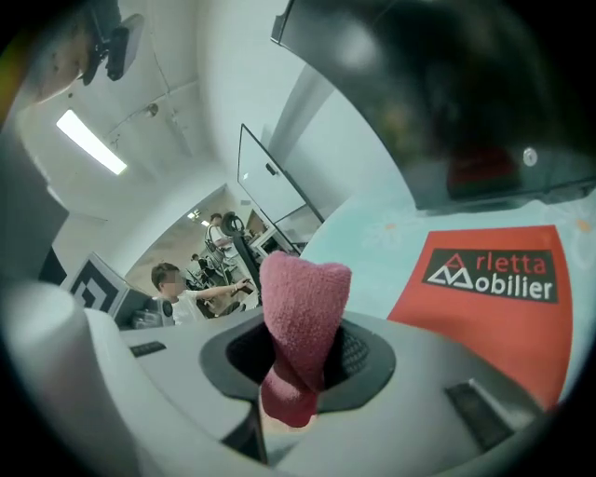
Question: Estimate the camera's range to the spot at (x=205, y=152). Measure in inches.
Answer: 94.3

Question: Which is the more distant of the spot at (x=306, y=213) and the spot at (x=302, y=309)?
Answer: spot at (x=306, y=213)

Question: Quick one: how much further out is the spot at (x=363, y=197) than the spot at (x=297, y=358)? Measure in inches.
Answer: 20.1

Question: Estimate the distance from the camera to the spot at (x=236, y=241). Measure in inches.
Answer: 33.1

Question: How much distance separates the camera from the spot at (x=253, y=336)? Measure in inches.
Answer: 2.4

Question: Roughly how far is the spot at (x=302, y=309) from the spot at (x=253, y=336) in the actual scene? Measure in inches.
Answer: 1.2

